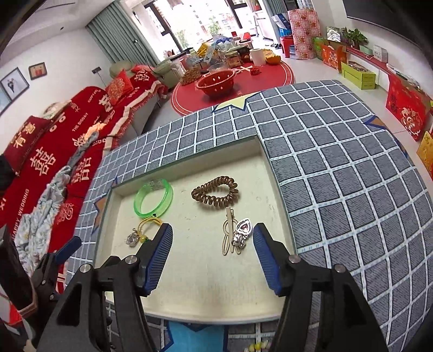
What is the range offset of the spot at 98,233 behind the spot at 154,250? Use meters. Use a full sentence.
Compared with the spot at 154,250, the spot at 98,233 is farther from the lens by 0.152 meters.
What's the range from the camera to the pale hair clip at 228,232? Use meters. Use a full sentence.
Relative to the camera, the pale hair clip at 228,232 sits at a depth of 0.187 meters.
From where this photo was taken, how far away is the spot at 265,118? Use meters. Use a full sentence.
Measured from the camera, the spot at 265,118 is 0.275 meters away.
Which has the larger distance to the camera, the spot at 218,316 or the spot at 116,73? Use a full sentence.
Between the spot at 116,73 and the spot at 218,316, the one that lies farther from the camera is the spot at 116,73.
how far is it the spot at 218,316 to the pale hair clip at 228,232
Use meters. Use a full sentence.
The spot at 218,316 and the pale hair clip at 228,232 are 0.099 meters apart.
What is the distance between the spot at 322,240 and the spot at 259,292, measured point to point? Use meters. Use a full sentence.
From the spot at 322,240 to the spot at 259,292 it is 0.085 meters.
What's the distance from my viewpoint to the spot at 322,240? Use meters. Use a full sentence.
The depth of the spot at 322,240 is 0.139 meters.
